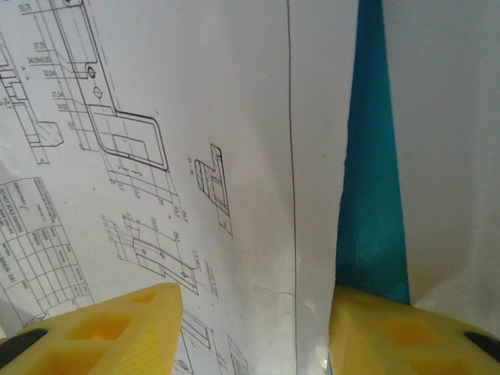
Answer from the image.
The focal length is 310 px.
For someone looking through this camera's viewfinder, is the blue strip at pixel [370, 195] on their left or right?
Right.
For someone looking through this camera's viewfinder, is the blue strip at pixel [370, 195] on their left or right?
Right.
